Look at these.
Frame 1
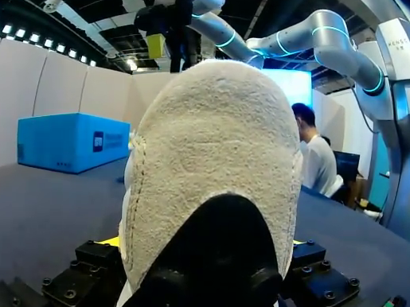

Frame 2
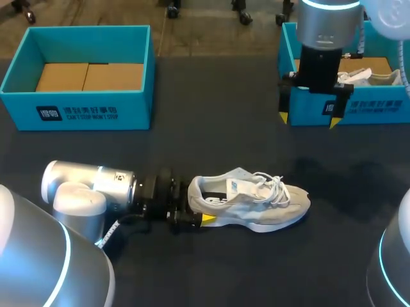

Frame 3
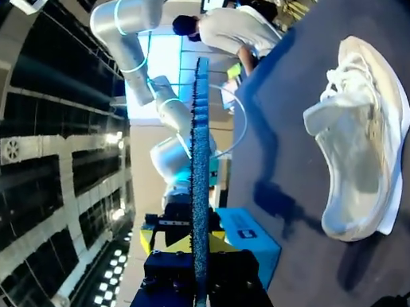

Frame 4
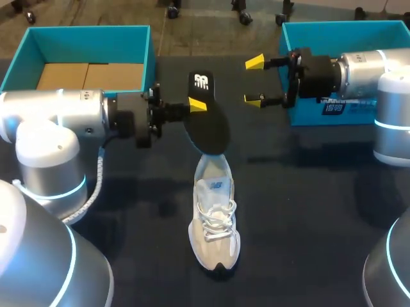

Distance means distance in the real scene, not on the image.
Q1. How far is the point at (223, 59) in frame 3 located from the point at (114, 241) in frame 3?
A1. My estimate is 638.7 cm.

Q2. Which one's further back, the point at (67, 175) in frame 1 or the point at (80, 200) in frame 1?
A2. The point at (67, 175) in frame 1, by depth.

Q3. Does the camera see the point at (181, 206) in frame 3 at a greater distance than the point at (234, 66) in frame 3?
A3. Nope

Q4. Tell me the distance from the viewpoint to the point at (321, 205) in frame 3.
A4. Estimated at 26.7 cm.

